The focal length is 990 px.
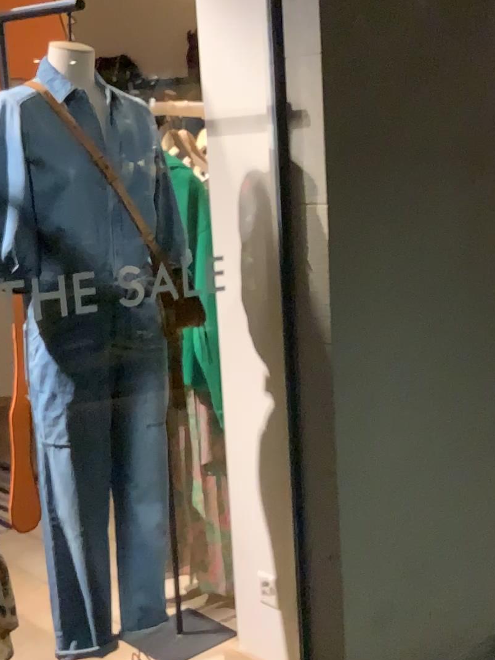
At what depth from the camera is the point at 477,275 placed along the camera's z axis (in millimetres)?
2613

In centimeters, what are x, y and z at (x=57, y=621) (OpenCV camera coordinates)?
(-44, 67, 231)

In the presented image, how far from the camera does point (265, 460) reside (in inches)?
99.2

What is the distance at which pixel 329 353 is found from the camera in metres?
2.29

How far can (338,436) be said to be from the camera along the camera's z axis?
7.67 feet

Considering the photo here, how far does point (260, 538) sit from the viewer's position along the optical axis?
2.58 meters

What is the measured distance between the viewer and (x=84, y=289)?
212cm

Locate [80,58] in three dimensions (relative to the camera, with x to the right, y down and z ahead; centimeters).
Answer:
(-37, -60, 222)

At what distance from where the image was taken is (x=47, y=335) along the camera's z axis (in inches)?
83.3

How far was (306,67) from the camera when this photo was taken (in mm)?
2166

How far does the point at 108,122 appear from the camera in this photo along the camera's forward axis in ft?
7.06

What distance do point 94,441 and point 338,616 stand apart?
76 centimetres

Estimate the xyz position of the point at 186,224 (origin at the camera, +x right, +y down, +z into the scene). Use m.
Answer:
(-0.15, -0.25, 2.40)

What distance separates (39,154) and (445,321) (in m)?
1.11

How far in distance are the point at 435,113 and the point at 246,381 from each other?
0.82 metres
